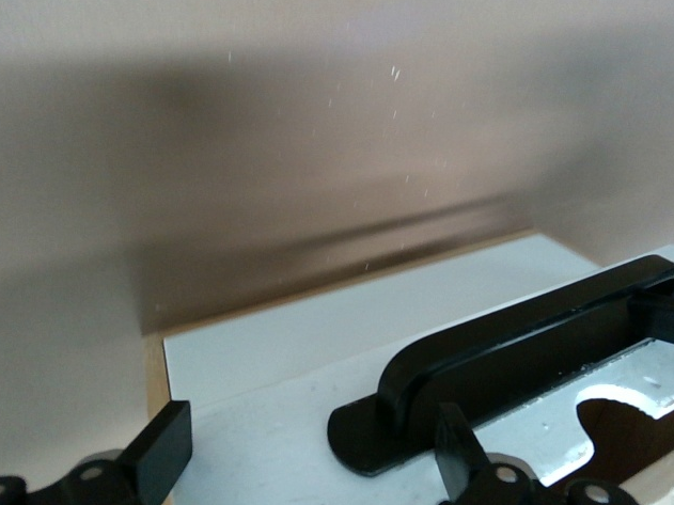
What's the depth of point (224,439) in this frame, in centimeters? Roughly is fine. 16
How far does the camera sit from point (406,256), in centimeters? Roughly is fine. 34
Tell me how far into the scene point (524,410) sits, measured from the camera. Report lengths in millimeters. 172
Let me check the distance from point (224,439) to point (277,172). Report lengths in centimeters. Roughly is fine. 15
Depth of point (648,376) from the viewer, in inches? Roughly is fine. 7
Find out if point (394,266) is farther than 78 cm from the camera No
